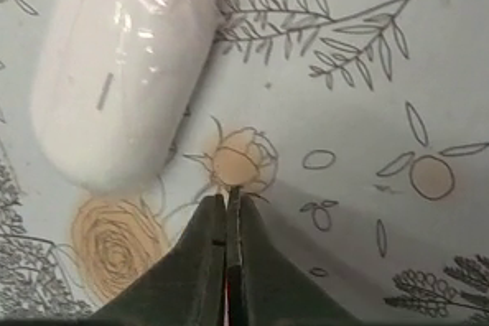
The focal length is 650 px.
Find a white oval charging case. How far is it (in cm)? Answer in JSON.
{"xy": [132, 22], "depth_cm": 13.9}
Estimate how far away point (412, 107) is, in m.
0.13
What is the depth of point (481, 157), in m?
0.13
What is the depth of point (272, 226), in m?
0.16
